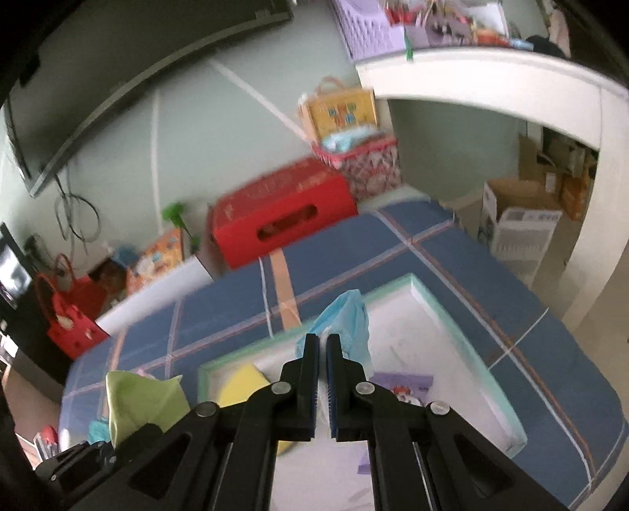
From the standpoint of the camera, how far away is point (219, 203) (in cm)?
63.4

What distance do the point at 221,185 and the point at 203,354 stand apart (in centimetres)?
55.4

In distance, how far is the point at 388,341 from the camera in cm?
25.8

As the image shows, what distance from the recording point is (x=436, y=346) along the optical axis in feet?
0.768

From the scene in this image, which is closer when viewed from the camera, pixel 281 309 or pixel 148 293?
pixel 281 309

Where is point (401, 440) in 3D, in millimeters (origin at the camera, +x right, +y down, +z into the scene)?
(22, 44, 52)

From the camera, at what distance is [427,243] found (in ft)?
1.128

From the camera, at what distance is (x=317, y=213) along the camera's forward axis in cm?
54.7

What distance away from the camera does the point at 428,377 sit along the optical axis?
0.202 m

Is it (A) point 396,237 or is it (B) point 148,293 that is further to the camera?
(B) point 148,293

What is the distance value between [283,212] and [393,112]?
590 mm

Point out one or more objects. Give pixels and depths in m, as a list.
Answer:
- light blue face mask (348, 318): 0.152 m
- green cloth (138, 401): 0.129 m

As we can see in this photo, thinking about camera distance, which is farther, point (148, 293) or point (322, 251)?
point (148, 293)

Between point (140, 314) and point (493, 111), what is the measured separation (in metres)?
1.635

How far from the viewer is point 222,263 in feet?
1.926

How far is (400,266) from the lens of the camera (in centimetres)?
33.2

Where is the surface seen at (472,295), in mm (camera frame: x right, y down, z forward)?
(193, 23, 259)

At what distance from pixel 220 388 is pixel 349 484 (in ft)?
0.649
